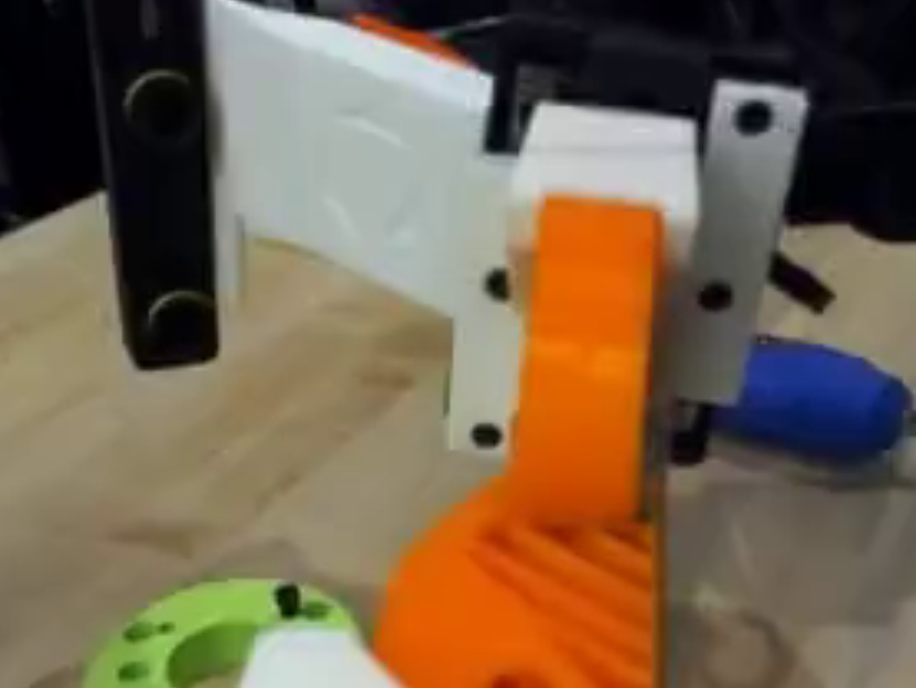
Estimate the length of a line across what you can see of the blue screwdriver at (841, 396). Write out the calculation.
True size ≈ 4.6 cm
Edges: (824, 462), (852, 356)
Apparent size = √((852 - 824)² + (462 - 356)²) = 110 px
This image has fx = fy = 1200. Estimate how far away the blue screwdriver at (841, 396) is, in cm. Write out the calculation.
Depth = focal length × true size / apparent size = 1200 × 4.6 / 110 = 50.2 cm
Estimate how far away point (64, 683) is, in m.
0.405
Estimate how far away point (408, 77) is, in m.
0.281
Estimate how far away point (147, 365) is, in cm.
36.7
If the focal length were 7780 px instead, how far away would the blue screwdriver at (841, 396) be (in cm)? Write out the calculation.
Depth = focal length × true size / apparent size = 7780 × 4.6 / 110 = 325.3 cm
